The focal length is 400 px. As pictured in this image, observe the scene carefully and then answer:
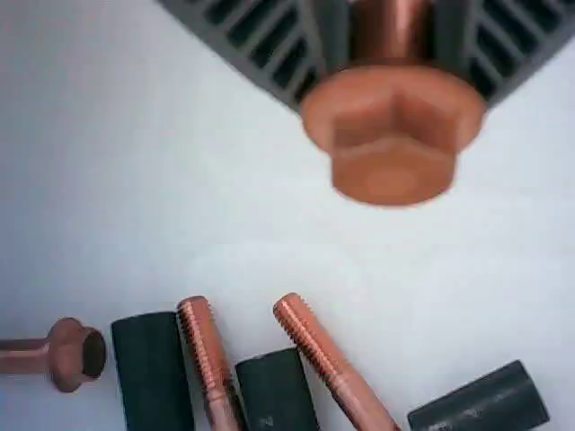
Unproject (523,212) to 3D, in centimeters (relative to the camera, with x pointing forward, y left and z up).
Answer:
(27.2, -15.8, 0.2)

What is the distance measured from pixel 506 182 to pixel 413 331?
117 millimetres

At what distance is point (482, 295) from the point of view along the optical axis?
0.277m

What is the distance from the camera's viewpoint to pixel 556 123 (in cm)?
26.6

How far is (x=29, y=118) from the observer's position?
0.261m

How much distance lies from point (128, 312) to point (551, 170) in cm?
29.6

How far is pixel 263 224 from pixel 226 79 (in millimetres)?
97

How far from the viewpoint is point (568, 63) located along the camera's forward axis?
262 mm

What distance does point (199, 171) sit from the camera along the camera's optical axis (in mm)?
267

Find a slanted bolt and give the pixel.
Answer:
[332, 358]

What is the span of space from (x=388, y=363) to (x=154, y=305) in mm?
164

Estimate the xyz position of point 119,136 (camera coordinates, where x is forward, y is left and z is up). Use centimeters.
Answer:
(26.4, 10.9, 5.1)

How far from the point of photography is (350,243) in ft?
0.895

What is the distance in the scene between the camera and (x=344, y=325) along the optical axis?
277 mm

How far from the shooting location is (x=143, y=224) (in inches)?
10.57
